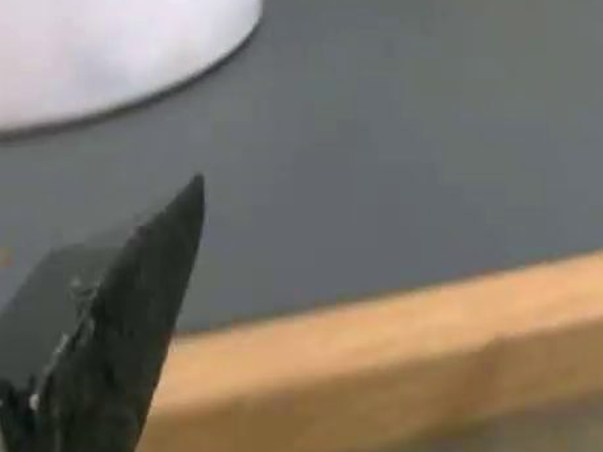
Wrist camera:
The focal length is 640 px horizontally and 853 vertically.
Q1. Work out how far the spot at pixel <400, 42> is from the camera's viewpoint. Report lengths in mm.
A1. 314 millimetres, roughly.

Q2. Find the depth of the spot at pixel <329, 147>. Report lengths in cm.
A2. About 24.9 centimetres from the camera.

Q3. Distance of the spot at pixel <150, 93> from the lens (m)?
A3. I'd say 0.291 metres.

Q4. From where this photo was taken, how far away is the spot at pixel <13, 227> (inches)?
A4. Depth: 9.3 inches.

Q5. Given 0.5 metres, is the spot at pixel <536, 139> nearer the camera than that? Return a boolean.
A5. true

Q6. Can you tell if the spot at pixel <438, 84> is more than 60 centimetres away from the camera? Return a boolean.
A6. false

